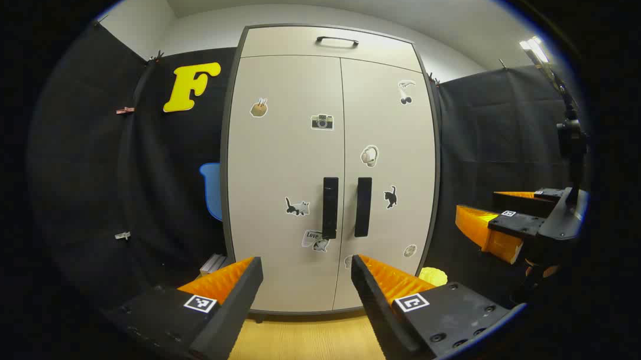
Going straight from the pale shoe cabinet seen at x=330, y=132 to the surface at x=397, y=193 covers 22.7 cm.
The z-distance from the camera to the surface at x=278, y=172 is 38.7 cm.
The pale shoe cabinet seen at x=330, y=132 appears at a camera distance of 39.5 cm.
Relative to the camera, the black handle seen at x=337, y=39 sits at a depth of 38.4 cm.
